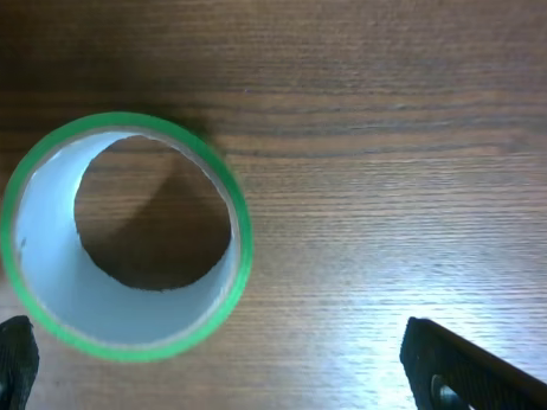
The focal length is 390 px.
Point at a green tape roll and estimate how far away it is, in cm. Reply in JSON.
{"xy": [124, 322], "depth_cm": 15.9}
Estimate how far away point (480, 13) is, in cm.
16.7
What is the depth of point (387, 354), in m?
0.19
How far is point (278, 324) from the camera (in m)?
0.19
